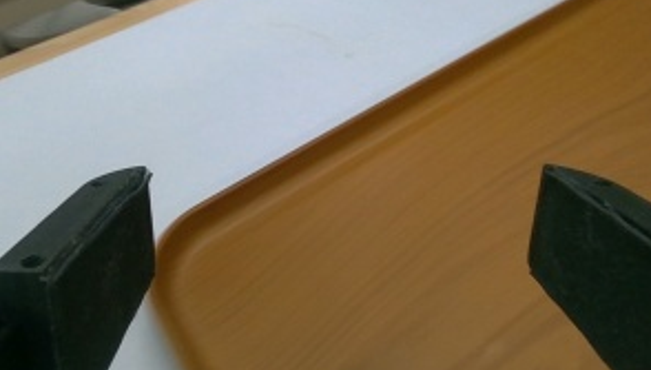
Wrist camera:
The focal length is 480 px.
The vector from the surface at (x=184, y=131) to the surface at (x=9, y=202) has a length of 9.5 cm.
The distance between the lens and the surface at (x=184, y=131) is 26.0 cm.
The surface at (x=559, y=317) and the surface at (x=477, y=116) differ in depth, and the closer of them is the surface at (x=559, y=317).
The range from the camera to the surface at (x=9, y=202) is 23.4 cm.
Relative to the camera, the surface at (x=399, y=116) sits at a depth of 23.8 cm.
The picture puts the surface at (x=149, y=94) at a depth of 29.2 cm.
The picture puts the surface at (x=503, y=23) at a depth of 29.9 cm.
